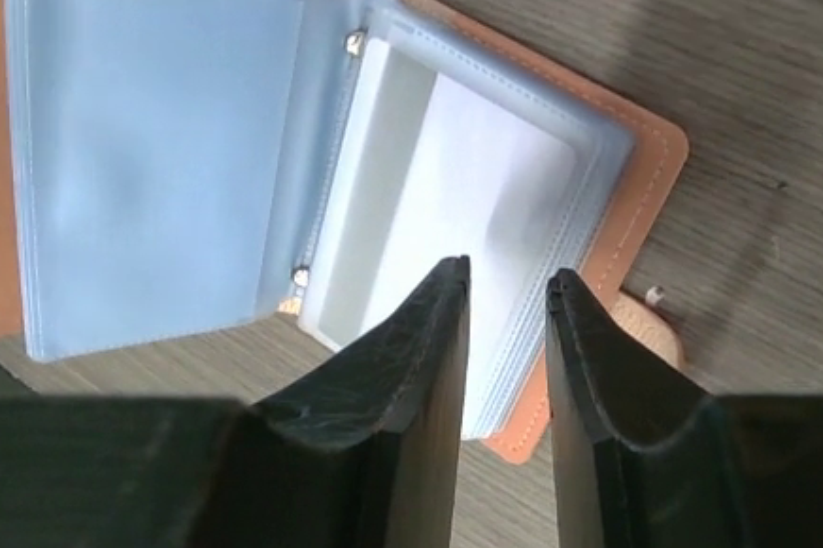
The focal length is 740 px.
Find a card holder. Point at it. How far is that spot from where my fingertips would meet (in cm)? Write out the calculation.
Where the fingertips would meet: at (504, 279), depth ≈ 14.9 cm
Card holder: at (223, 138), depth ≈ 16.0 cm
Ahead = object depth − fingertip depth = 16.0 − 14.9 = 1.1 cm
Right of the fingertips ≈ -6.1 cm
Down from the fingertips ≈ -2.9 cm
Distance = √(ahead² + right² + down²) = √(1.1² + (-6.1)² + (-2.9)²) = 6.8 cm
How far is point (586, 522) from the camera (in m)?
0.070
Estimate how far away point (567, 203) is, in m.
0.155
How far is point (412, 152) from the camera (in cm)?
16.9
